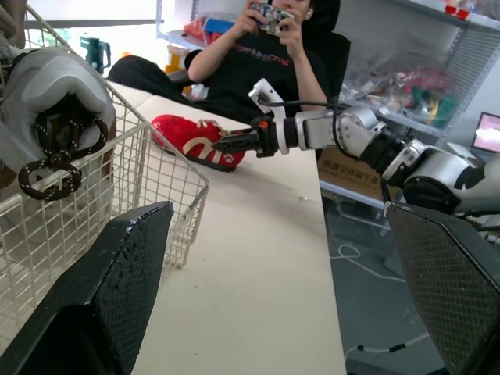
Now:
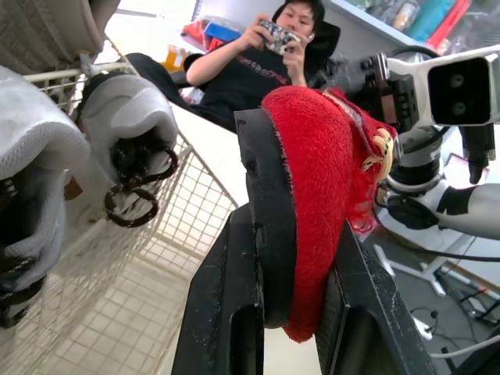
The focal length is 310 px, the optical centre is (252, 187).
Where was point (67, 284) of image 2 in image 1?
[24, 271]
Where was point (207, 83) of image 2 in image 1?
[210, 78]
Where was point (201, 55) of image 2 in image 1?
[200, 51]
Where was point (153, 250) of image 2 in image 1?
hidden
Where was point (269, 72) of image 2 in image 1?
[271, 56]
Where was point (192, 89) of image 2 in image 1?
[196, 86]
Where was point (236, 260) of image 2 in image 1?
on the gripper
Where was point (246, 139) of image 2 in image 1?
moved
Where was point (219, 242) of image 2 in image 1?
on the gripper
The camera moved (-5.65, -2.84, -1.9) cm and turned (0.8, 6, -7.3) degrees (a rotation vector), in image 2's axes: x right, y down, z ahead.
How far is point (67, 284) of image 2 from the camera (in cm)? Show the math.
Match in image 1: (24, 271)
Lens distortion: small
With the camera's turn undone = (24, 271) rotated by (-0.8, -6, 7.3) degrees = (-42, 249)
Parallax in x = -42 - 67 = -109 px
Pixels from centre = -42 - 252 = -294 px
Depth = (focal length · move right - pixels from centre · move ahead) / parallax = (310 · (-5.65) - (-294) · (-1.9)) / (-109) = (-1751.5 - 558.6) / (-109) = -2310.1 / (-109) = 21.2 cm
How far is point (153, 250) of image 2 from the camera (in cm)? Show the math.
Match in image 1: hidden, so can't triangulate
Estimated depth ≈ 34.0 cm
